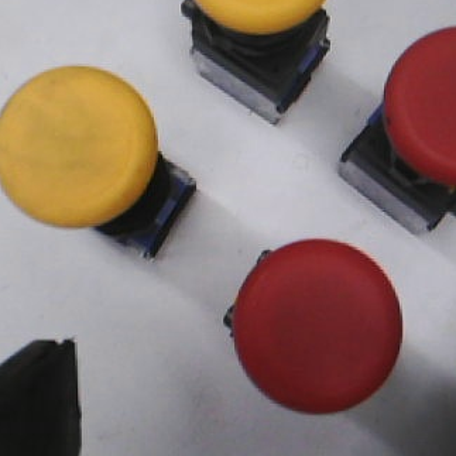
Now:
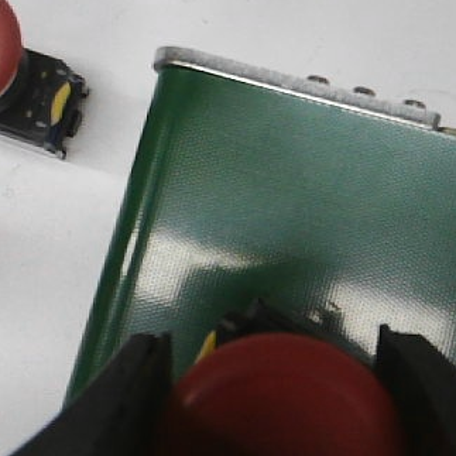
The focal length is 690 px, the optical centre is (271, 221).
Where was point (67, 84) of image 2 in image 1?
out of view
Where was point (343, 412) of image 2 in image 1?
out of view
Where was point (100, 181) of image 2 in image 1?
[446, 270]
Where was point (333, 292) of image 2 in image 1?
out of view
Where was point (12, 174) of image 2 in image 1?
[356, 228]
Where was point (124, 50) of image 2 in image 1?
out of view
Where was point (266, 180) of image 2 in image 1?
out of view
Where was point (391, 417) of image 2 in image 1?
on the gripper
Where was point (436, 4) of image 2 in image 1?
out of view
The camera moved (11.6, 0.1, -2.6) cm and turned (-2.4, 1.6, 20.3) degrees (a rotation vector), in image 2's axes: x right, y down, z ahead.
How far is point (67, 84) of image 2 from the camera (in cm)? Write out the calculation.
In image 1: out of view, so can't triangulate
Estimated depth ~ 22.4 cm
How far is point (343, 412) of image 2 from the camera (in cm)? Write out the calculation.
In image 1: out of view, so can't triangulate
Estimated depth ~ 10.0 cm
